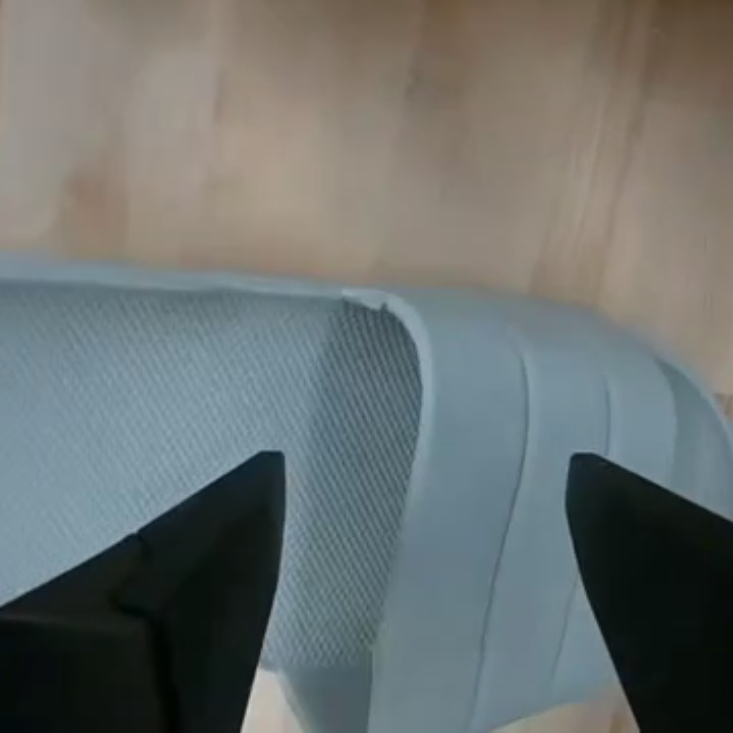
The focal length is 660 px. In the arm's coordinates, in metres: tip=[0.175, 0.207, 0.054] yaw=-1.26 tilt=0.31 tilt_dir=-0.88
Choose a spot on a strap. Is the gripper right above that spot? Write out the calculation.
Strap: at (508, 469)
Where the gripper would land: (413, 458)
Offset right in the picture ~ 0.019 m
Offset up in the picture ~ -0.005 m
Picture right, in the arm's axes = (cos(yaw), sin(yaw)) = (cos(-1.26), sin(-1.26)) = (0.306, -0.952)
Picture up, in the arm's axes = (-sin(yaw), cos(yaw)) = (0.952, 0.306)
Move = offset right * picture right + offset up * picture up = 0.019 * (0.306, -0.952) + (-0.005) * (0.952, 0.306) = (0.001, -0.020) m
Target = tip + move = (0.175, 0.207) + (0.001, -0.020) = (0.176, 0.187) m
Length of the move = sqrt(0.001**2 + (-0.020)**2) = 0.02002 m
Lined up (within 0.02 m)? 0.02002 >= 0.02, so no
